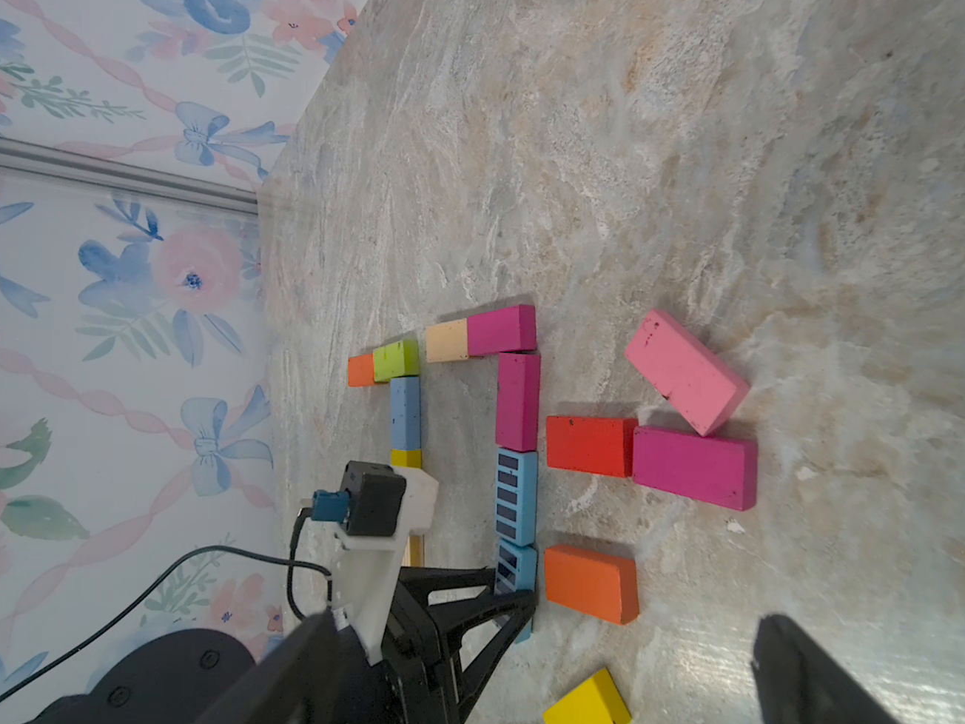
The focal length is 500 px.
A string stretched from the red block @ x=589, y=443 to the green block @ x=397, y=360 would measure 237 mm.
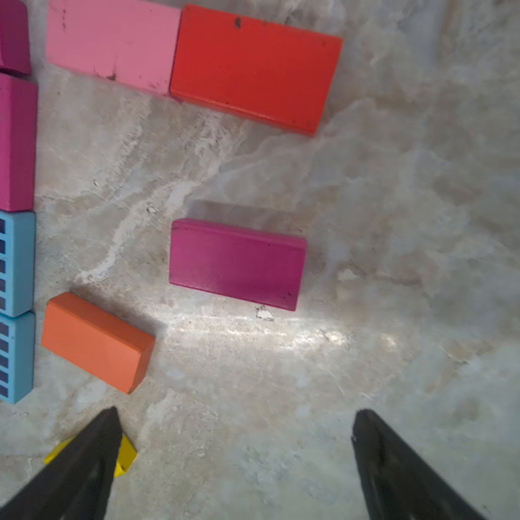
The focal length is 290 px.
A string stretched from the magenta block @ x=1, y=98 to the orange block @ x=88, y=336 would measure 118 mm.
